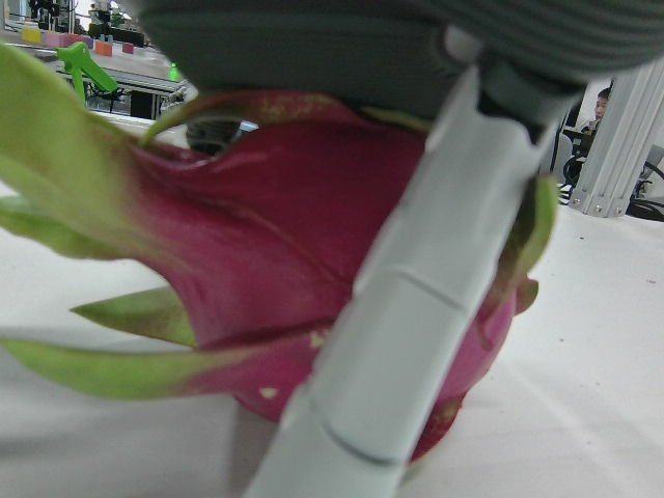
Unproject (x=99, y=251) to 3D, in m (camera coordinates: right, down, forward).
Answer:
(-0.058, 0.001, 0.119)

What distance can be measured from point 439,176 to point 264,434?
109 millimetres

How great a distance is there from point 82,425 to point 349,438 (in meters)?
0.10

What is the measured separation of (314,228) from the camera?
91 mm

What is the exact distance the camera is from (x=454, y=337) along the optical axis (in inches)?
2.70

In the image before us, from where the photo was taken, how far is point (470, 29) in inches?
2.54

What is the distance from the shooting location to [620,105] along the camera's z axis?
0.55 meters

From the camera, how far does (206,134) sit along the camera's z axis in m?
0.12

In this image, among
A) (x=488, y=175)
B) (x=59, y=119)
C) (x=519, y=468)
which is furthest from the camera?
(x=519, y=468)

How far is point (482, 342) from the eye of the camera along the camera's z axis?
0.11 m

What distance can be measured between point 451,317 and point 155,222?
6.3 cm

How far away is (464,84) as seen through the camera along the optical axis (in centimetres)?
7.2

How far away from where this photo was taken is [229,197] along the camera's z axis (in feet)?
0.31

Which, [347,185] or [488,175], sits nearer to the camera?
[488,175]

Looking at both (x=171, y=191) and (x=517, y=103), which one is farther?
(x=171, y=191)

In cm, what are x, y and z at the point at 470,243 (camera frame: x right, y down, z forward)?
(1.9, -0.1, 6.7)

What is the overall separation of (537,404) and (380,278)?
0.15 metres

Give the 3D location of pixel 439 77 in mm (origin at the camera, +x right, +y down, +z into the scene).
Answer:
(19, -30, 85)

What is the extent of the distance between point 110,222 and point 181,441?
7.4 centimetres

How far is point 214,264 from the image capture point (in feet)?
0.33

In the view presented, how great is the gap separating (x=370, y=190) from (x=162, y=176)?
0.04 meters

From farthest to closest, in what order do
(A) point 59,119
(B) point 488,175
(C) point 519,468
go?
(C) point 519,468 > (A) point 59,119 > (B) point 488,175
